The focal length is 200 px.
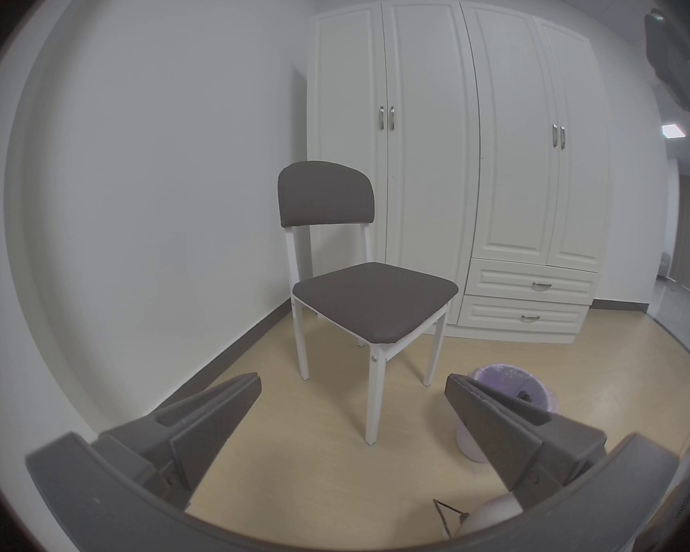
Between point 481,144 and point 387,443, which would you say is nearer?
point 387,443

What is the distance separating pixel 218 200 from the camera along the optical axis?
729mm

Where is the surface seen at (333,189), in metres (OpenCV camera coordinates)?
(-0.038, -0.284, 0.644)

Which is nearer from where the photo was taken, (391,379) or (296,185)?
(296,185)

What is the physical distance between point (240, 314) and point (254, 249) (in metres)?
0.32

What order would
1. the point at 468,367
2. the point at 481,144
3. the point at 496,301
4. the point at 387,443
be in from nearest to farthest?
the point at 387,443 < the point at 481,144 < the point at 468,367 < the point at 496,301

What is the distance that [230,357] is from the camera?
2.751 ft

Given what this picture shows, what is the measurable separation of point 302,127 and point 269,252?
89.5 cm

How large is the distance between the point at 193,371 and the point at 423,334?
1105 mm

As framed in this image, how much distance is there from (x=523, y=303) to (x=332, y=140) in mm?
1229

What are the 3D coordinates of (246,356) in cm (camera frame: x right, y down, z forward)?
(-48.4, 39.1, 90.3)

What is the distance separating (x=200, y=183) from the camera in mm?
636

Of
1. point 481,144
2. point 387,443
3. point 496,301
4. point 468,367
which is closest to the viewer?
point 387,443

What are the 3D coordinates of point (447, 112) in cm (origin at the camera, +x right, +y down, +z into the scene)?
(42.8, -69.5, 66.2)

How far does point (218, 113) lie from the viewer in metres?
0.62

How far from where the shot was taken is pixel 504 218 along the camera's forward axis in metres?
0.73

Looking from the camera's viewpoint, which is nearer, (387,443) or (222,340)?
(387,443)

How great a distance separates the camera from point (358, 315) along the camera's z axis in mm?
423

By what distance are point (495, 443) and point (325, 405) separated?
0.75 meters

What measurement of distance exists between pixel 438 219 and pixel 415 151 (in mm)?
314

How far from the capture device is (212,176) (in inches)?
26.65

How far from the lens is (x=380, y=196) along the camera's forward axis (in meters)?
0.88

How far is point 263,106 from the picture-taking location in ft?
2.73
